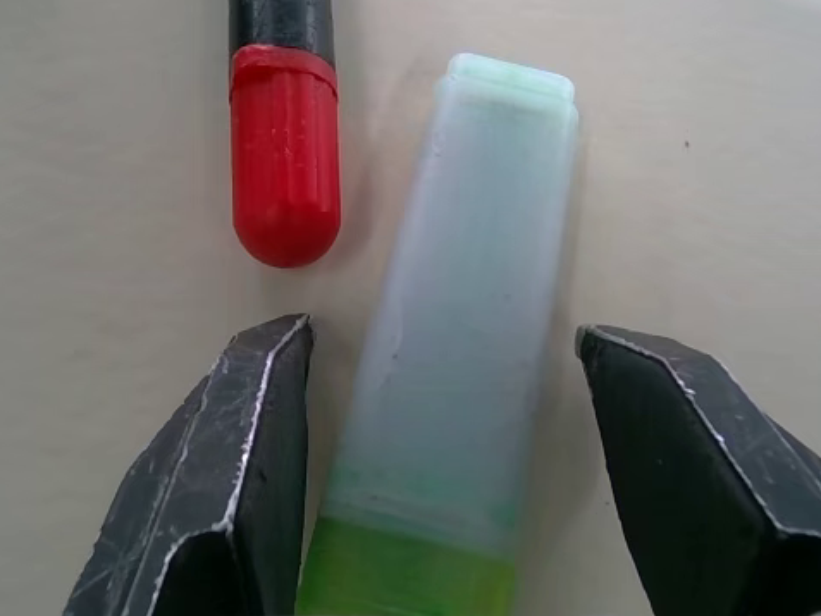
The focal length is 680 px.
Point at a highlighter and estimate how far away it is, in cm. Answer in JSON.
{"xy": [456, 351], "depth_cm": 9.5}
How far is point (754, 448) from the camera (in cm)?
6.5
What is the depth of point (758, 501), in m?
0.060
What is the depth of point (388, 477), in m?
0.087
